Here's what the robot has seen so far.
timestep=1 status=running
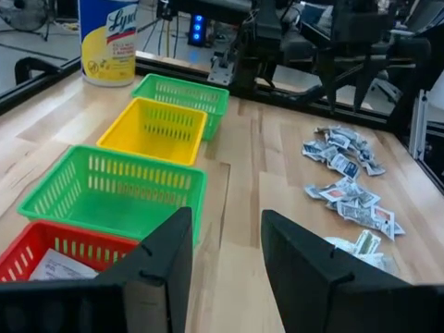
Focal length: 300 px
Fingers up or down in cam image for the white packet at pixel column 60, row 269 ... Down.
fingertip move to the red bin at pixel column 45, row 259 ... Left 5.5 inches, down 3.8 inches and forward 4.1 inches.
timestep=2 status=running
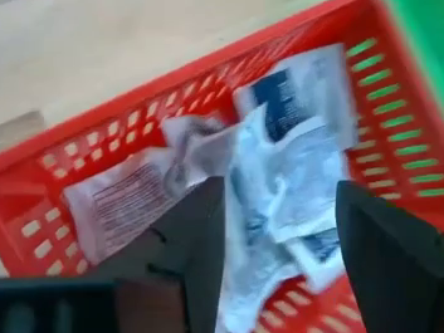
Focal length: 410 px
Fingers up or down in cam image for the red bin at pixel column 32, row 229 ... Down.
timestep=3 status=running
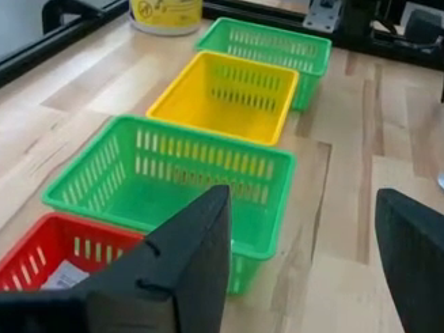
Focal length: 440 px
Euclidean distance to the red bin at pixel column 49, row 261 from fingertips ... 8.7 inches.
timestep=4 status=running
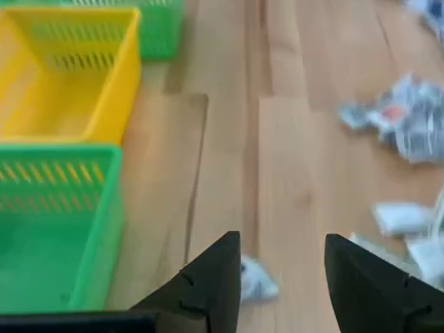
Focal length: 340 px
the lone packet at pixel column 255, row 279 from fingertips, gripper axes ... Left 0.4 inches, down 2.4 inches and forward 2.7 inches.
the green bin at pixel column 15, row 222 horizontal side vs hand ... Left.
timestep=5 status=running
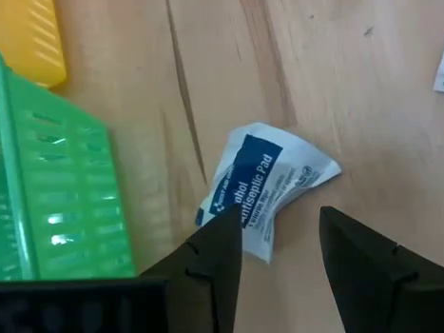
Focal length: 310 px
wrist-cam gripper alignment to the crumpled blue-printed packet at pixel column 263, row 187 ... Left 0.3 inches and up 0.2 inches.
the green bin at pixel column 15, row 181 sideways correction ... Left 3.1 inches.
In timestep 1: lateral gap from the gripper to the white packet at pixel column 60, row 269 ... Left 5.0 inches.
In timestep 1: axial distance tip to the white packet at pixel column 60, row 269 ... 4.0 inches.
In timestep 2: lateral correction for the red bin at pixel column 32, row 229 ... Left 2.9 inches.
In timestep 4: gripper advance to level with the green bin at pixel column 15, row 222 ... 3.7 inches.
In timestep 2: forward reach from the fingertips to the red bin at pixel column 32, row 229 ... 0.2 inches.
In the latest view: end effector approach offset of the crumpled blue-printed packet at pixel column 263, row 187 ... 0.6 inches.
